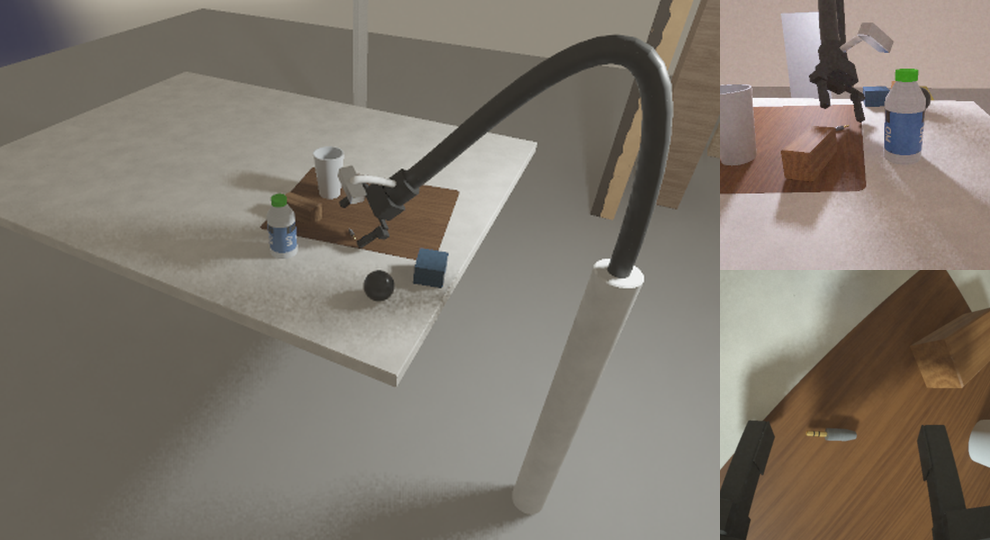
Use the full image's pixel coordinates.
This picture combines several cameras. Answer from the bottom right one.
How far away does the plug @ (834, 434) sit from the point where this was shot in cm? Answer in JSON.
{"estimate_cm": 15.4}
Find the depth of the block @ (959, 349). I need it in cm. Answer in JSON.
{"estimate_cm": 15.9}
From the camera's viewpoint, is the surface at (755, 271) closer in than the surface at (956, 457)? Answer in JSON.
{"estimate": true}
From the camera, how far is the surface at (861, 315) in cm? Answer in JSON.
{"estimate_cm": 16.7}
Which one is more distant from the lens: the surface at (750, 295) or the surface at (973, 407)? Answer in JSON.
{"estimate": "surface at (973, 407)"}
